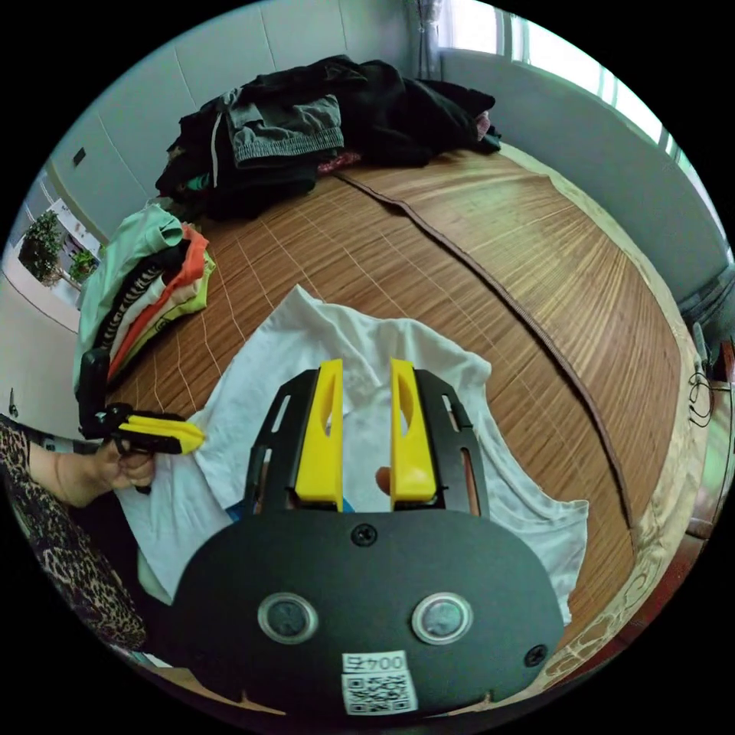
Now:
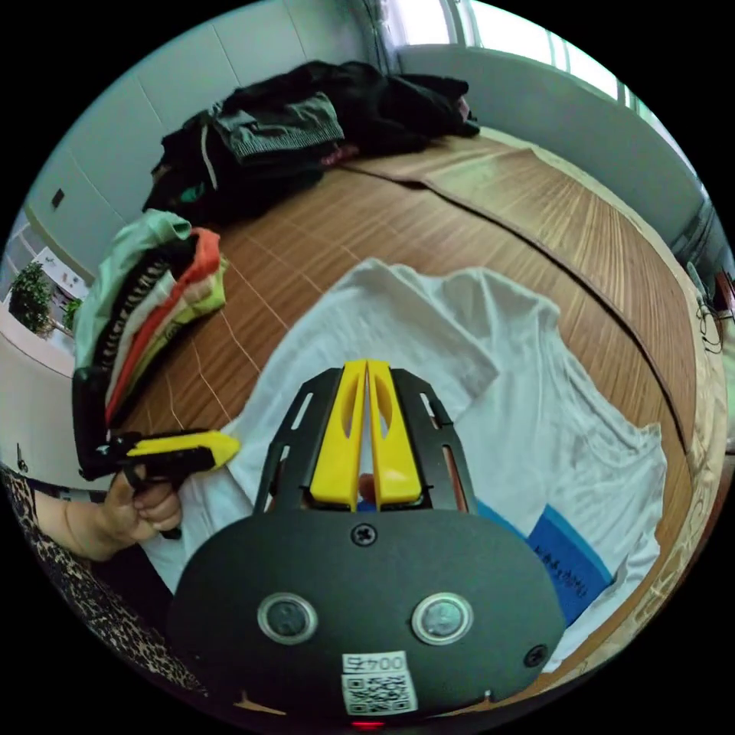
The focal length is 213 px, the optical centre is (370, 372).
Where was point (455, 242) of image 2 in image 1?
[413, 277]
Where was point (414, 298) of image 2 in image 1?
[343, 338]
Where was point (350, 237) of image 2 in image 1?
[315, 262]
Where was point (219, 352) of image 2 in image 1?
[195, 351]
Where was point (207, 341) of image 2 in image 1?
[188, 338]
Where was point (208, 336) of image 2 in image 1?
[189, 334]
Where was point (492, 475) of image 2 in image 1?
[373, 501]
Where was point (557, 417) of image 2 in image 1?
hidden
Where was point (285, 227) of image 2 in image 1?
[267, 238]
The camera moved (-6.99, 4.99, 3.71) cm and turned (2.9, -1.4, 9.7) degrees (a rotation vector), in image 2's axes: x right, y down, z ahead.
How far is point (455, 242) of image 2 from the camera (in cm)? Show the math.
Same point in image 1: (413, 277)
Lens distortion: too large to triangulate
Estimated depth ≈ 22.6 cm
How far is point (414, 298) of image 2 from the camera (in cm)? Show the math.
Same point in image 1: (343, 338)
Lens distortion: small
With the camera's turn undone = (343, 338) rotated by (-2.9, 1.4, -9.7) degrees = (344, 354)
Parallax in x = 344 - 414 = -70 px
Pixels from centre = 344 - 370 = -26 px
Depth = (focal length * move right - pixels from centre * move ahead) / parallax = (213 * (-6.99) - (-26) * 3.71) / (-70) = (-1488.87 - (-96.46)) / (-70) = -1392.41 / (-70) = 19.9 cm
